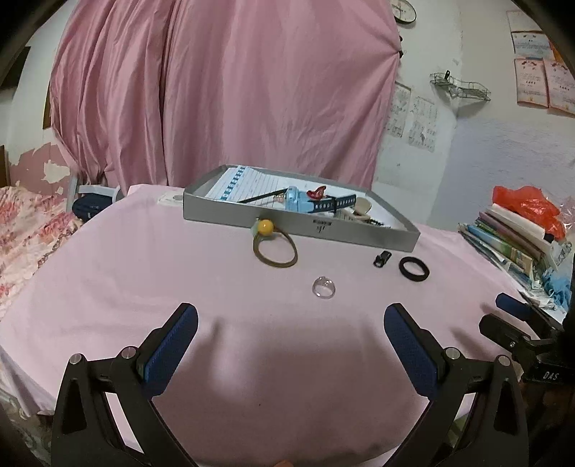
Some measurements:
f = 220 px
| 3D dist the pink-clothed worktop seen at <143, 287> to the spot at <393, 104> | 1.129 metres. |
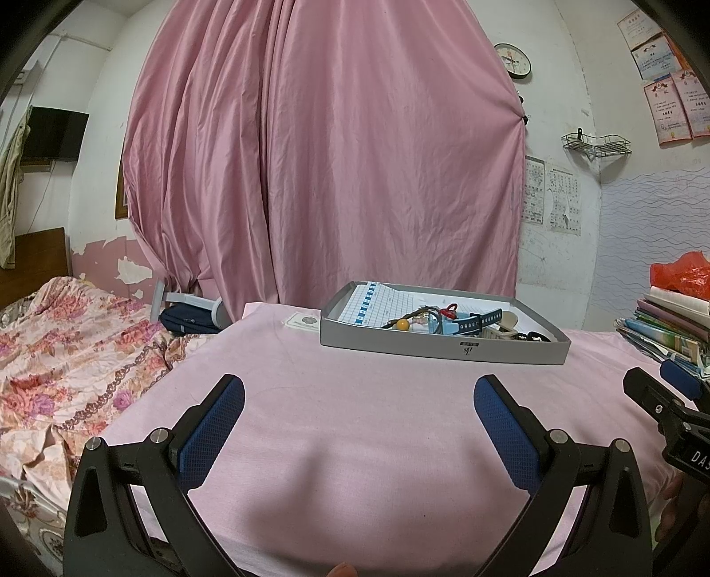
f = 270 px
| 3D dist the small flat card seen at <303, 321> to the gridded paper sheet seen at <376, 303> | 0.137 metres. |
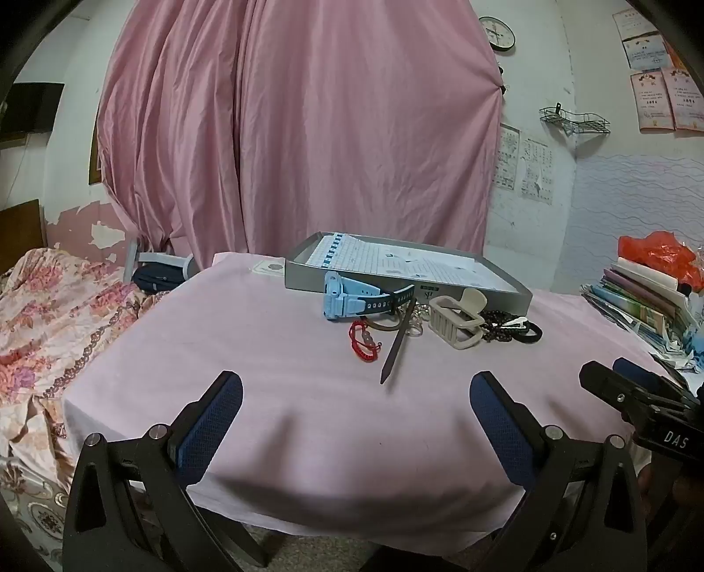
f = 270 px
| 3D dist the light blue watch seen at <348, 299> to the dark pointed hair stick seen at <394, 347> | 0.063 metres. |
